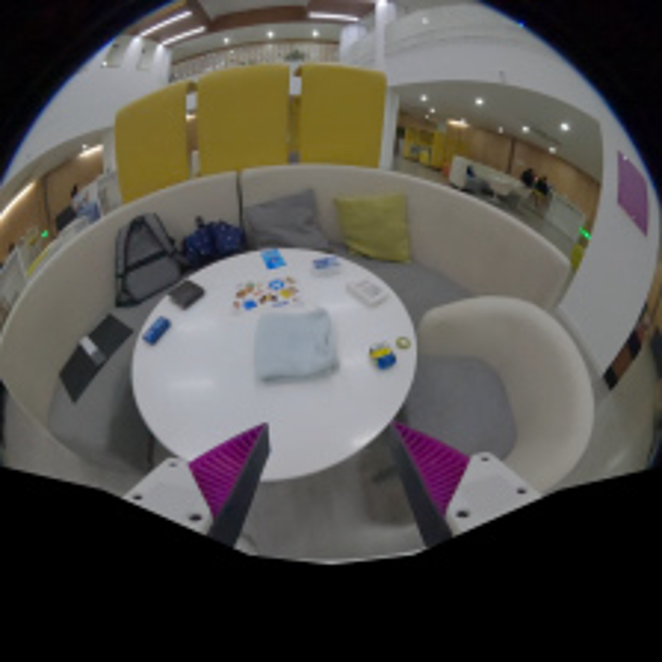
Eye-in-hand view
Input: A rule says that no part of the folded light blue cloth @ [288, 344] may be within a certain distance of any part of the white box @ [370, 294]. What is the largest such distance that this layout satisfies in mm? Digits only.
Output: 126
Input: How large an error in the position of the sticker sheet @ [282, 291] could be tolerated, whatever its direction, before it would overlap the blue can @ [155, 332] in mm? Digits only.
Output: 204
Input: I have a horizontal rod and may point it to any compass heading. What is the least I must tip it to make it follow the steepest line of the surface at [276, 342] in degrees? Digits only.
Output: 4
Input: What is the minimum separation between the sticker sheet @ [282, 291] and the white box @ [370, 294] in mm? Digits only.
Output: 142
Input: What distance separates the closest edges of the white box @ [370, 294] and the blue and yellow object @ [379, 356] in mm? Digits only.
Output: 160
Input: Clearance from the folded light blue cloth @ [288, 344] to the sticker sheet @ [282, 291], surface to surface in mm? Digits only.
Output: 53
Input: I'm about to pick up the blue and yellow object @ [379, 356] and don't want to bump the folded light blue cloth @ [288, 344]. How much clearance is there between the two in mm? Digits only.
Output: 85
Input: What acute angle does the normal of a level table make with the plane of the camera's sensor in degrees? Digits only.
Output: 46
